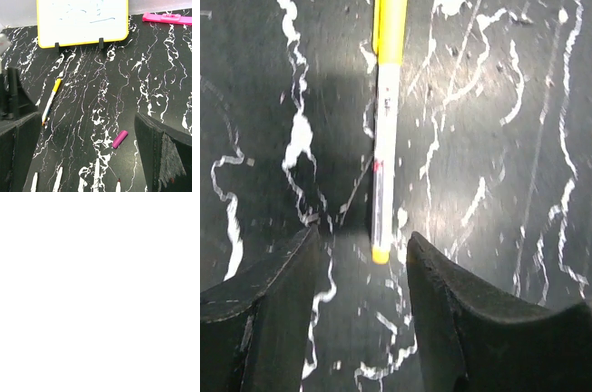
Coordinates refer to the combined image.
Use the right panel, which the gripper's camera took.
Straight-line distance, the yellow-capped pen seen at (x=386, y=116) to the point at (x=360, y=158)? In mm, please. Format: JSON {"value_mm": 27}
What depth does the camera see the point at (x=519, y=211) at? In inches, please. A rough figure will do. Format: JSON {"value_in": 8}
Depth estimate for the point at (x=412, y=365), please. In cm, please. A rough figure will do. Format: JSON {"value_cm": 22}
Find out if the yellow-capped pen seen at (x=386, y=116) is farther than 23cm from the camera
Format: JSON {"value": false}
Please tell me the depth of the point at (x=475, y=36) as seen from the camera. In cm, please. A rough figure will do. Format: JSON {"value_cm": 18}
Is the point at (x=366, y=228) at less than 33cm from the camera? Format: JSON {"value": true}
